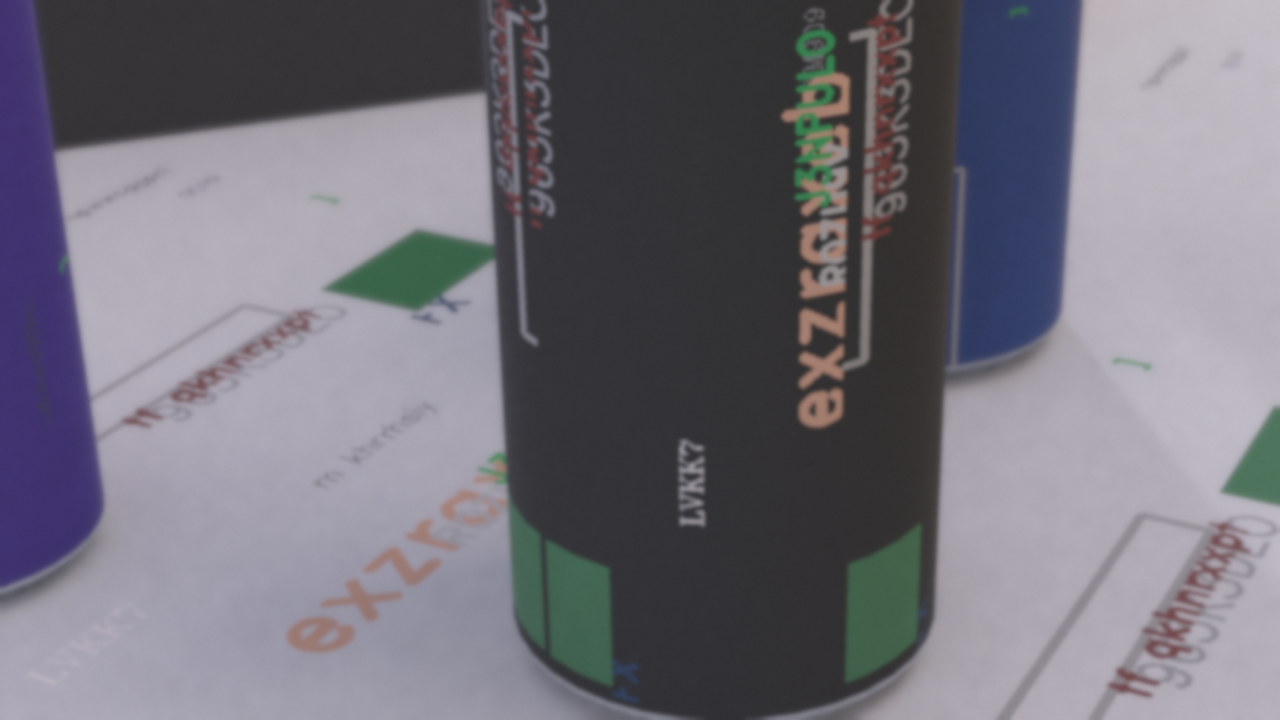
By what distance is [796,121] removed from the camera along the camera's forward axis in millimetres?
284

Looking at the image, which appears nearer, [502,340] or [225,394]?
[502,340]

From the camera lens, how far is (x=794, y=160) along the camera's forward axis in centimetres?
28.7

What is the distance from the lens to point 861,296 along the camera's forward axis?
300 mm

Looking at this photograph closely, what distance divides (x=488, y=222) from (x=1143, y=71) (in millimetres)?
190

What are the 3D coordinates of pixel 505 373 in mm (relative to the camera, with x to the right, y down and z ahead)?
(-19, 2, 325)

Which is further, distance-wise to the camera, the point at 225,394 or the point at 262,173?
the point at 262,173

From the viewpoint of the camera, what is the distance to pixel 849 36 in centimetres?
28.2

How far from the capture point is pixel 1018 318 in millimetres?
427

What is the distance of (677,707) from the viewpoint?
1.062 ft

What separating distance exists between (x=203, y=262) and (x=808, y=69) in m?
0.237

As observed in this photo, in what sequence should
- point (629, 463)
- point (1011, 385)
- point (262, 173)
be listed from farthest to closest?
point (262, 173)
point (1011, 385)
point (629, 463)

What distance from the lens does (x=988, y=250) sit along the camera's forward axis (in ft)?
1.364

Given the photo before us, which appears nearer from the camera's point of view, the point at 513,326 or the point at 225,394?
the point at 513,326

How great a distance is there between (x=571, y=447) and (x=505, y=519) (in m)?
0.076

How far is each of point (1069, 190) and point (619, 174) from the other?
0.167 m

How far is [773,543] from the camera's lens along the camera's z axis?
31.1cm

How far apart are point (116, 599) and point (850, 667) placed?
0.123 m

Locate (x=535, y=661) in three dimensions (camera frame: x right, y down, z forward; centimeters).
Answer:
(-1.6, 4.6, 34.0)

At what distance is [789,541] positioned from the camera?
1.023ft

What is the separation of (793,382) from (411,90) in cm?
29.4

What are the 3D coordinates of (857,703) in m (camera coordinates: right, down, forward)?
(0.032, 0.051, 0.336)

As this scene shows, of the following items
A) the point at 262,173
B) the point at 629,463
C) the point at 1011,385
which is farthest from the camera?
the point at 262,173
